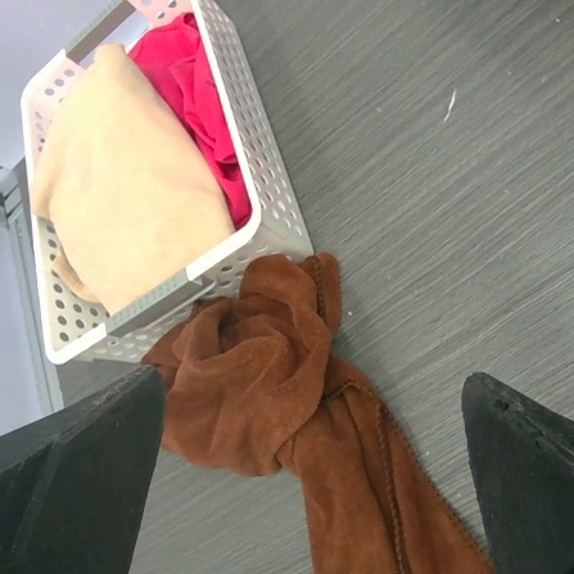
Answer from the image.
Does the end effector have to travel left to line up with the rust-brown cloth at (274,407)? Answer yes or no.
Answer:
Yes
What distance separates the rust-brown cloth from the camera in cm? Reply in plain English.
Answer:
Maybe 32.2 cm.
